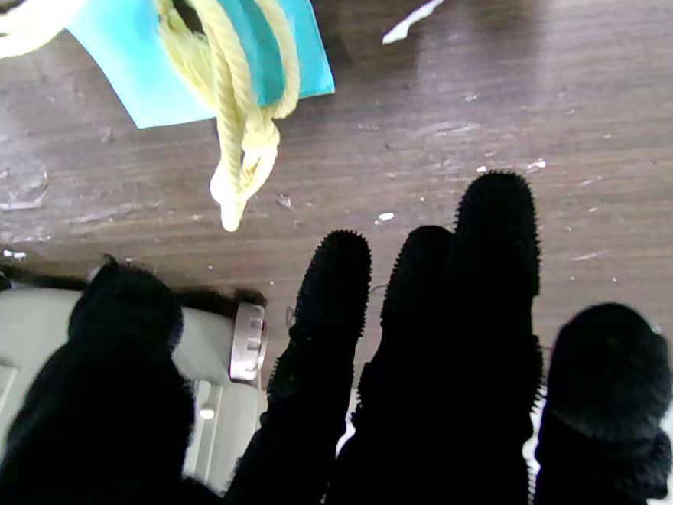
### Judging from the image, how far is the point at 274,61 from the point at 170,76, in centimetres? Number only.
4

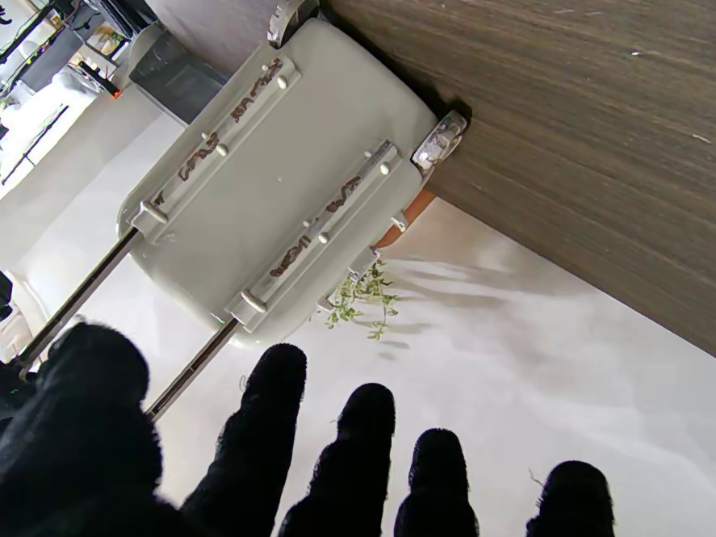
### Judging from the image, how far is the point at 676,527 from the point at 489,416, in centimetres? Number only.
15

